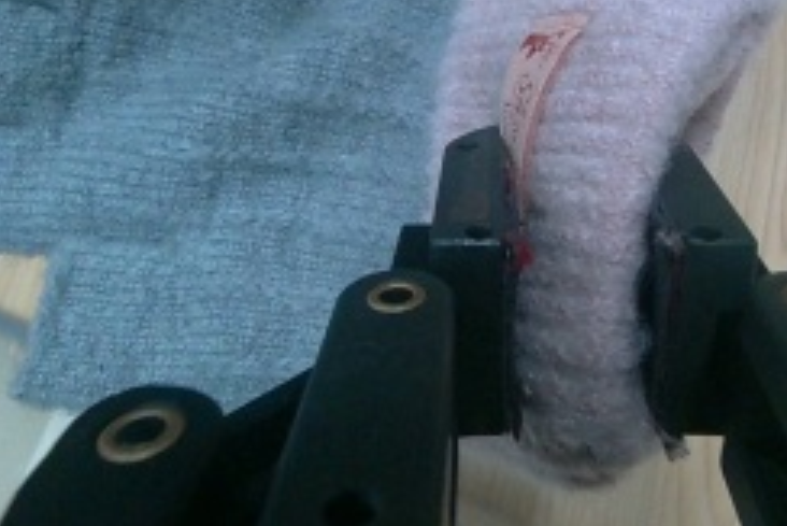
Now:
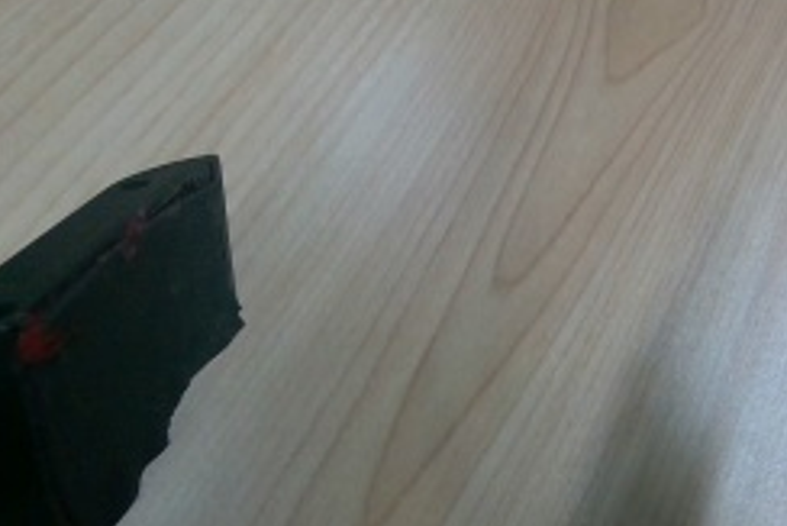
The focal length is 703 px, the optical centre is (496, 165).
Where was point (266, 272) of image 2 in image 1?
hidden
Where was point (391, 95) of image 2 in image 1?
hidden
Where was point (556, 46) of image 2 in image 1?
[776, 76]
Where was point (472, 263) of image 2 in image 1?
[766, 236]
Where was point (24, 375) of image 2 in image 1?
on the gripper
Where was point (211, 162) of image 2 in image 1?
on the gripper
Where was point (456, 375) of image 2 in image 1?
hidden
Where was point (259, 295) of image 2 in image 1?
hidden
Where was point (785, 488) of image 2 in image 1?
out of view
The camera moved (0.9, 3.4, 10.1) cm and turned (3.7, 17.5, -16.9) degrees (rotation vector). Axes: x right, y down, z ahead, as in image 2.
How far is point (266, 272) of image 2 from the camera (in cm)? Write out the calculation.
Same point in image 1: hidden, so can't triangulate
Estimated depth ~ 14.5 cm
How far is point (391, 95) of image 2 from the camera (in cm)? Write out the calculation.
Same point in image 1: hidden, so can't triangulate
Estimated depth ~ 16.7 cm
